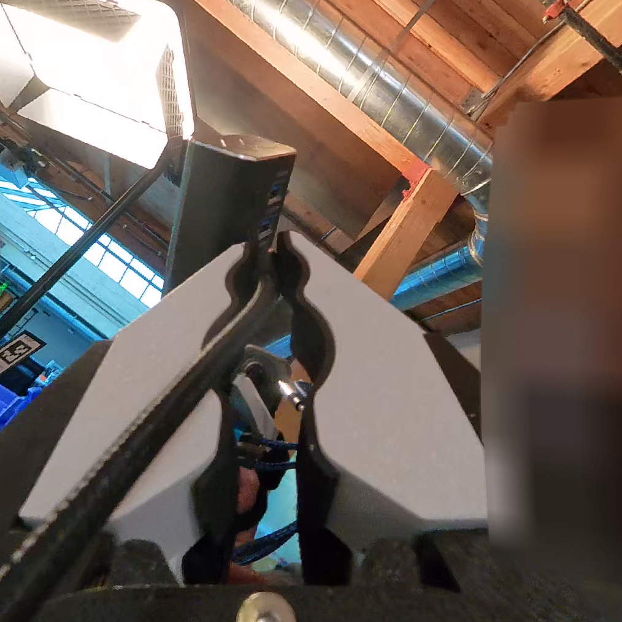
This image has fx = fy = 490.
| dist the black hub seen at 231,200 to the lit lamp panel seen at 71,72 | 681 mm |
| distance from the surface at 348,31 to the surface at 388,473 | 2278 mm |
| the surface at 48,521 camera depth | 61 mm |
